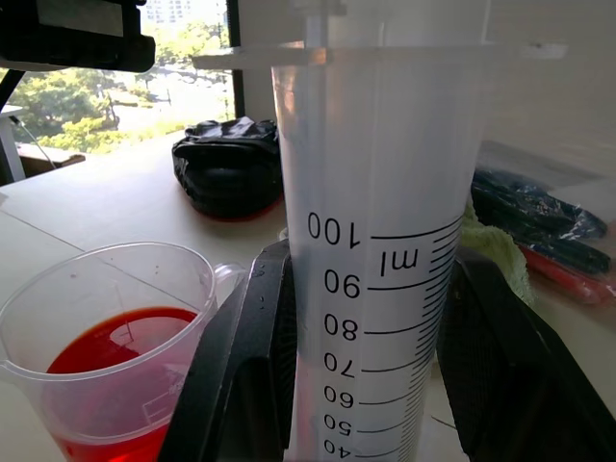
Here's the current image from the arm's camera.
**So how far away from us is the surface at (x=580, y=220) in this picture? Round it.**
33 centimetres

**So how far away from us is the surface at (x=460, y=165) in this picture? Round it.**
6 centimetres

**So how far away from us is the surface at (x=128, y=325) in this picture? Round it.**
22 centimetres

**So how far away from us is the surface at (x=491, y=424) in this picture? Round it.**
6 centimetres

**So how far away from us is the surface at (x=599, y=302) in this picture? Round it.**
32 centimetres

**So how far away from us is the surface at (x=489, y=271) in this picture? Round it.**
7 centimetres

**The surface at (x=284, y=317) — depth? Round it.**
7 centimetres

